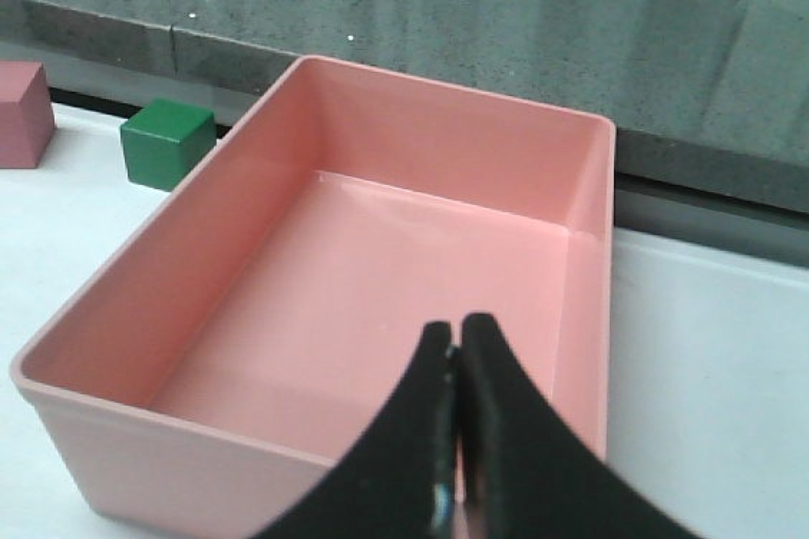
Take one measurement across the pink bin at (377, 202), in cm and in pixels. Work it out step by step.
True span ≈ 25.2 cm
Opposite edges: (78, 292), (609, 306)
Span in the image = √((609 - 78)² + (306 - 292)²) = 531 px
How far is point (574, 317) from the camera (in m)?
0.435
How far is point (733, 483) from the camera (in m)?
0.403
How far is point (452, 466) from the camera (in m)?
0.075
